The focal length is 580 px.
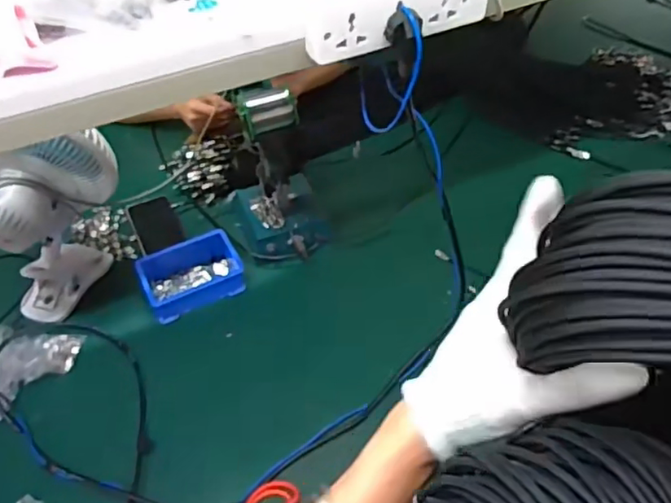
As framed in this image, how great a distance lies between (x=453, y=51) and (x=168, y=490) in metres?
0.90

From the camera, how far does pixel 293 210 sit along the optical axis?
0.94m

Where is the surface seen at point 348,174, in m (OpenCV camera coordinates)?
(0.017, -0.135, 1.008)

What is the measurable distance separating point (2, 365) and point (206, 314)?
29.5 cm

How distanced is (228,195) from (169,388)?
36.5cm

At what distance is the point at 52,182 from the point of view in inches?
30.26

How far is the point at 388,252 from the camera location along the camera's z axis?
1009mm

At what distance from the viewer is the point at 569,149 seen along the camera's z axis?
110.6 cm

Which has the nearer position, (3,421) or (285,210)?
(3,421)

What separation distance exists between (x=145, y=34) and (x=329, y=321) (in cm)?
60.5

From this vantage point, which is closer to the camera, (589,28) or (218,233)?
(218,233)

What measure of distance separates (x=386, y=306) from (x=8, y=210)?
0.60 meters

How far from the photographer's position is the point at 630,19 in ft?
4.64

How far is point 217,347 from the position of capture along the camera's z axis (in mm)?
883

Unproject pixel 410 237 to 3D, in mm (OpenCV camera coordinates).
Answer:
(121, -27, 1007)

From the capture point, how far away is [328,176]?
1.01 m

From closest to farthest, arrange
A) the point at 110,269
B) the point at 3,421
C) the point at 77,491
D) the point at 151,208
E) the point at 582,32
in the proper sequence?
the point at 77,491 → the point at 3,421 → the point at 110,269 → the point at 151,208 → the point at 582,32

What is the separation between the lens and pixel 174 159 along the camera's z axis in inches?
42.44

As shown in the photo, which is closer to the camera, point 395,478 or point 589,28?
point 395,478

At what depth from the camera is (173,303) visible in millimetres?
857

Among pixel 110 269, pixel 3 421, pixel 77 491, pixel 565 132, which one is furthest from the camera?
pixel 565 132

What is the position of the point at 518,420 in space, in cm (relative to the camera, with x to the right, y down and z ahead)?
(9.5, 8.9, 33.0)

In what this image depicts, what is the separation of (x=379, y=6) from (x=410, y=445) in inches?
13.47
